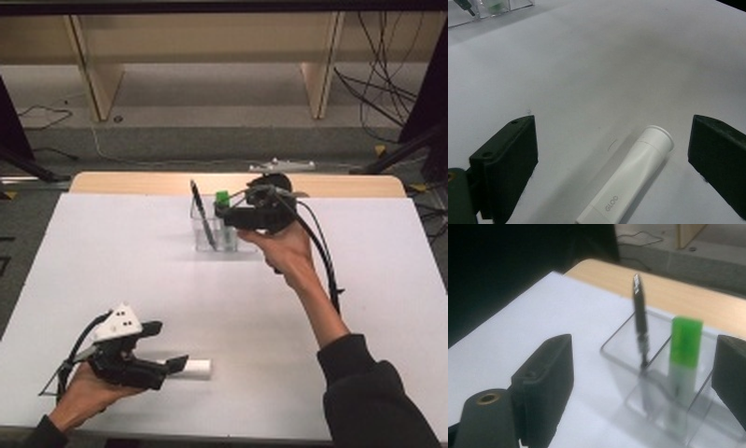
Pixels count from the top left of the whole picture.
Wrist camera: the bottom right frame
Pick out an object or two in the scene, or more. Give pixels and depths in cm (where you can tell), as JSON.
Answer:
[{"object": "black pen", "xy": [640, 320], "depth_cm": 21.5}, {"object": "clear plastic organiser", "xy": [679, 415]}]

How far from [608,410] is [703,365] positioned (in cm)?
12.9

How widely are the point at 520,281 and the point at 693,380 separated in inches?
42.98

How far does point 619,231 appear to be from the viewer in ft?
6.767

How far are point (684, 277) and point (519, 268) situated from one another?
969mm

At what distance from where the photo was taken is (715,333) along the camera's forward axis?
305 millimetres

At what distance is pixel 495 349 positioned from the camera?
0.397m

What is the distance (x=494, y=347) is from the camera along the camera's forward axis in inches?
15.85

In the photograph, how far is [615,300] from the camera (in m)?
0.407

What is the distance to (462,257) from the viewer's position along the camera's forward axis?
91.1 cm

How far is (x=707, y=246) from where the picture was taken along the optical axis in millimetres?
1581

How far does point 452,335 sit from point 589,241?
34.45 inches

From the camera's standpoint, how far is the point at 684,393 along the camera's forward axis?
0.655ft

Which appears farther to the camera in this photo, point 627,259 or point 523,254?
point 627,259

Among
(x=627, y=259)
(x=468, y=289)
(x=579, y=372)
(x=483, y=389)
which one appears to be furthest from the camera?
(x=627, y=259)

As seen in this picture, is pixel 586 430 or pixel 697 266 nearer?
pixel 586 430

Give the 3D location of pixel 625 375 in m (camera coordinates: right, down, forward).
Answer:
(0.025, 0.033, 0.198)

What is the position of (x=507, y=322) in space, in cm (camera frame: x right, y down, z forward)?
(-15.9, -2.4, 43.9)
